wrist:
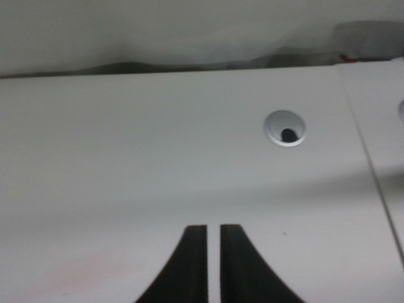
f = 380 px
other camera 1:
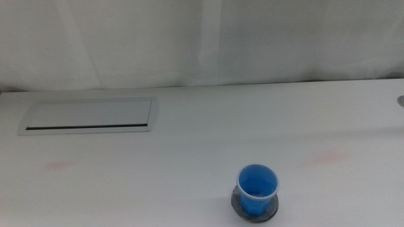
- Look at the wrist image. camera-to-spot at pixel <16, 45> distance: 47 cm.
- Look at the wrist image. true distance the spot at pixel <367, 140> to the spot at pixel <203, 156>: 23 cm.
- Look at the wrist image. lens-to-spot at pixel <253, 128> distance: 52 cm.
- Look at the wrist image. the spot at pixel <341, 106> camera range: 55 cm.
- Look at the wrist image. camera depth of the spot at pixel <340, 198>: 48 cm.
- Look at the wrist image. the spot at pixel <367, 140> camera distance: 53 cm.
